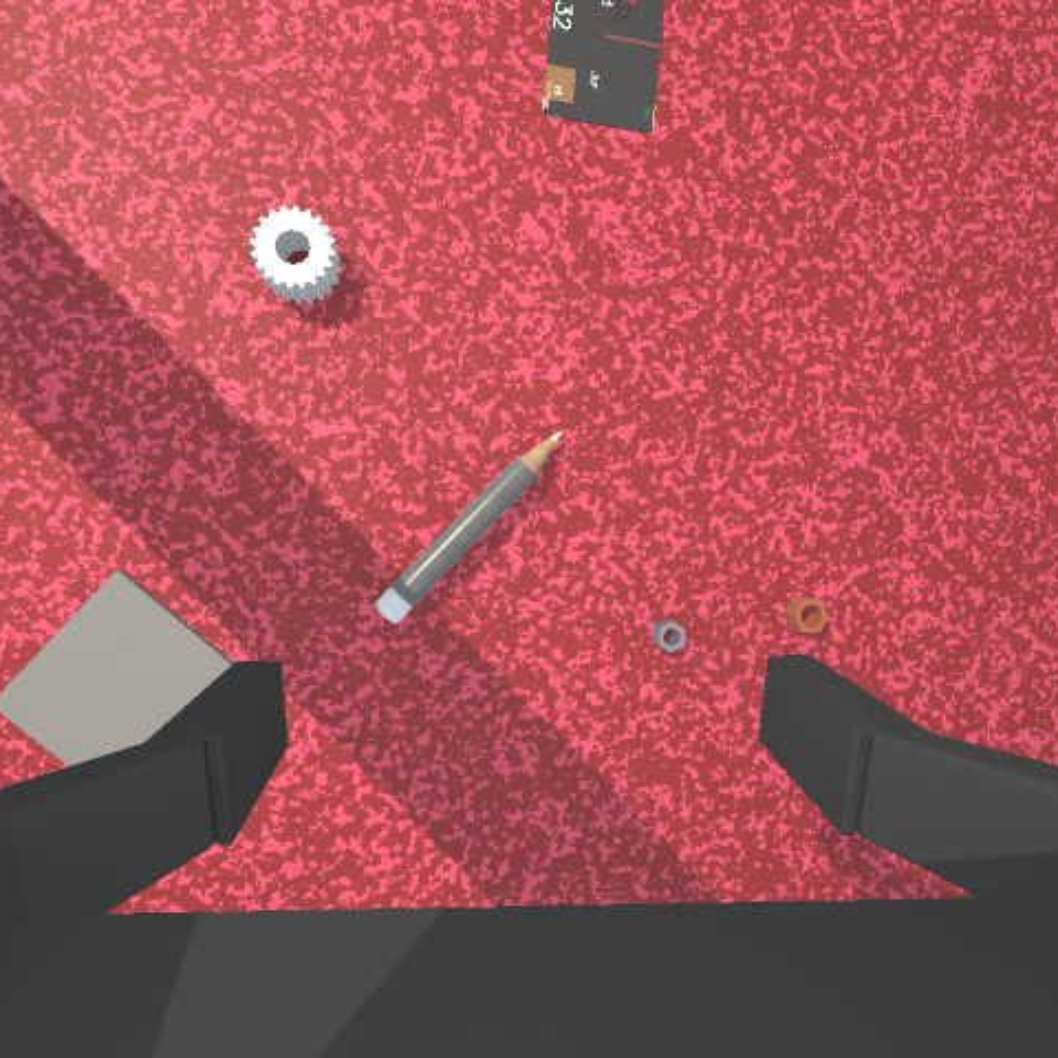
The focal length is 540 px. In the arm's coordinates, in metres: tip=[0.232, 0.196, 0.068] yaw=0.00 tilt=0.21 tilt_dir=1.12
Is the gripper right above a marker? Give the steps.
Marker: at (463, 532)
Where the gripper would land: (472, 605)
Error right in the picture ≈ -0.004 m
Error up in the picture ≈ 0.034 m
Picture right, in the arm's axes = (cos(yaw), sin(yaw)) = (cos(0.00), sin(0.00)) = (1.000, 0.000)
Picture up, in the arm's axes = (-sin(yaw), cos(yaw)) = (0.000, 1.000)
Move = error right × picture right + error up × picture up = -0.004 × (1.000, 0.000) + 0.034 × (0.000, 1.000) = (-0.004, 0.034) m
Goal = tip + move = (0.232, 0.196) + (-0.004, 0.034) = (0.228, 0.230) m
Length of the move = √((-0.004)² + 0.034²) = 0.034 m
Lined up (within 0.02 m)? 0.034 ≥ 0.02, so no
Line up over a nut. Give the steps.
Nut: at (677, 638)
Where the gripper would land: (472, 605)
Error right in the picture ≈ 0.099 m
Error up in the picture ≈ -0.018 m
Picture right, in the arm's axes = (cos(yaw), sin(yaw)) = (cos(0.00), sin(0.00)) = (1.000, 0.000)
Picture up, in the arm's axes = (-sin(yaw), cos(yaw)) = (0.000, 1.000)
Move = error right × picture right + error up × picture up = 0.099 × (1.000, 0.000) + (-0.018) × (0.000, 1.000) = (0.099, -0.018) m
Goal = tip + move = (0.232, 0.196) + (0.099, -0.018) = (0.331, 0.178) m
Length of the move = √(0.099² + (-0.018)²) = 0.101 m
Lined up to begin with (within 0.02 m)? 0.101 ≥ 0.02, so no
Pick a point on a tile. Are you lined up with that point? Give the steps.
Tile: at (111, 675)
Where the gripper would land: (472, 605)
Error right in the picture ≈ -0.156 m
Error up in the picture ≈ -0.026 m
Picture right, in the arm's axes = (cos(yaw), sin(yaw)) = (cos(0.00), sin(0.00)) = (1.000, 0.000)
Picture up, in the arm's axes = (-sin(yaw), cos(yaw)) = (0.000, 1.000)
Move = error right × picture right + error up × picture up = -0.156 × (1.000, 0.000) + (-0.026) × (0.000, 1.000) = (-0.156, -0.026) m
Goal = tip + move = (0.232, 0.196) + (-0.156, -0.026) = (0.076, 0.170) m
Length of the move = √((-0.156)² + (-0.026)²) = 0.158 m
Lined up (within 0.02 m)? 0.158 ≥ 0.02, so no
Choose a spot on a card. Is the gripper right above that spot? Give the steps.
Card: at (605, 62)
Where the gripper would land: (472, 605)
Error right in the picture ≈ 0.065 m
Error up in the picture ≈ 0.255 m
Picture right, in the arm's axes = (cos(yaw), sin(yaw)) = (cos(0.00), sin(0.00)) = (1.000, 0.000)
Picture up, in the arm's axes = (-sin(yaw), cos(yaw)) = (0.000, 1.000)
Move = error right × picture right + error up × picture up = 0.065 × (1.000, 0.000) + 0.255 × (0.000, 1.000) = (0.065, 0.255) m
Goal = tip + move = (0.232, 0.196) + (0.065, 0.255) = (0.297, 0.451) m
Length of the move = √(0.065² + 0.255²) = 0.263 m
Lined up (within 0.02 m)? 0.263 ≥ 0.02, so no
